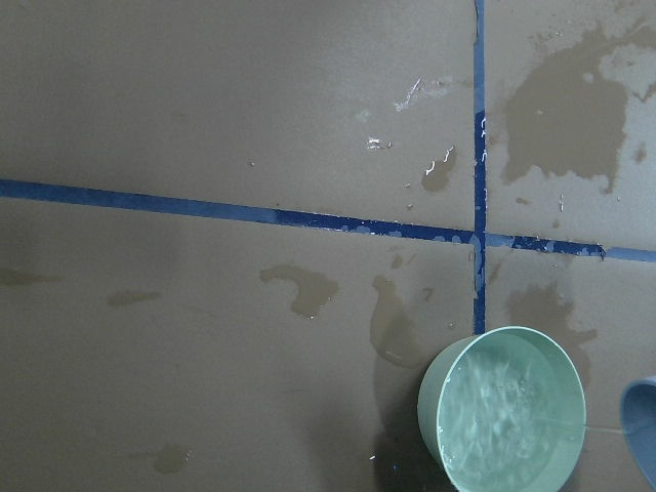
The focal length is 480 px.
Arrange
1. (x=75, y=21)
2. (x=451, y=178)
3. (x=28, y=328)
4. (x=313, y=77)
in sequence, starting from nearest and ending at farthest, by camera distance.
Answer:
1. (x=28, y=328)
2. (x=75, y=21)
3. (x=313, y=77)
4. (x=451, y=178)

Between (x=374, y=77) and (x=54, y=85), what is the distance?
0.685 feet

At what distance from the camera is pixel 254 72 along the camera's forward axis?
31.9 centimetres

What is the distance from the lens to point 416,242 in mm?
348

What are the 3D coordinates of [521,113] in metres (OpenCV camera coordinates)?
(0.158, -0.111, 0.391)

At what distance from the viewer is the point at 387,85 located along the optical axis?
1.155 feet

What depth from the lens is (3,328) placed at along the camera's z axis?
0.259m

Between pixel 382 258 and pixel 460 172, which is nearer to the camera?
pixel 382 258

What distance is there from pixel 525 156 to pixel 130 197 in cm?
30.0

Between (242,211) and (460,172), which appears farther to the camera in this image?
(460,172)

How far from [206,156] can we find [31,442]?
0.191m

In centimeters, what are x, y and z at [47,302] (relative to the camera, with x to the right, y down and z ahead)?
(-15.8, 3.0, 26.7)

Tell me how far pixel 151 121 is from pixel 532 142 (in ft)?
0.964

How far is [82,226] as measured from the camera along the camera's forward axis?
0.277 metres

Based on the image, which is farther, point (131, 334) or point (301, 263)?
point (301, 263)

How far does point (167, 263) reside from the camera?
290 mm

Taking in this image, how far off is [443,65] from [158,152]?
224 millimetres

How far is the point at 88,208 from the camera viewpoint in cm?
27.9

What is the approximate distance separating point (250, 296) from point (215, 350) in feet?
0.128

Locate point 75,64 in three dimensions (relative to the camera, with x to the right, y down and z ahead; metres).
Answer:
(-0.151, -0.110, 0.283)

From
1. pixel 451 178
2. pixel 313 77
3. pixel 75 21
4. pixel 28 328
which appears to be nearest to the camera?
pixel 28 328

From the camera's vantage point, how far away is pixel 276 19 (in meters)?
0.328

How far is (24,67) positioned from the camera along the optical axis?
0.898 feet
